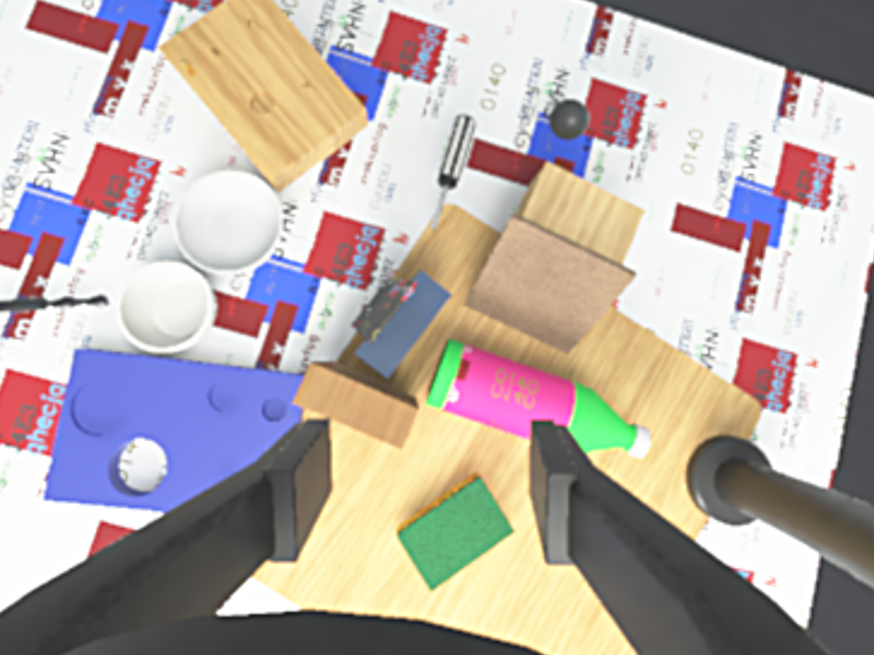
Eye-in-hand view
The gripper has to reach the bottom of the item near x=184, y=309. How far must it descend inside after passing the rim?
3.6 centimeters

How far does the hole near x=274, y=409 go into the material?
0.8 centimeters

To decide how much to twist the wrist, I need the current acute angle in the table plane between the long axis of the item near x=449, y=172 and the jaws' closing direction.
74°

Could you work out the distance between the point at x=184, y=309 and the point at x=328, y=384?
21.0 centimeters

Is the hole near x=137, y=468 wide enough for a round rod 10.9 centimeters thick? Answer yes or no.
no

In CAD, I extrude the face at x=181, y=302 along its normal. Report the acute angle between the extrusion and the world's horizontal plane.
90°

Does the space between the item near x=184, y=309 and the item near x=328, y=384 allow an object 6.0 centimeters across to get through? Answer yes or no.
yes

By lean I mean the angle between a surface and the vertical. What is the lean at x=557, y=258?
35°

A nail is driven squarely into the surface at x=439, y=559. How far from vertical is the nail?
0°

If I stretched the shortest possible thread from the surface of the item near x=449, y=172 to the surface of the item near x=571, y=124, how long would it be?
7.8 centimeters

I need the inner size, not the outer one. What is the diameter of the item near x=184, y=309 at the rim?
7.8 centimeters

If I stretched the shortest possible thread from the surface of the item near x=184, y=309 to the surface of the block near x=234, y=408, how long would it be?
0.8 centimeters

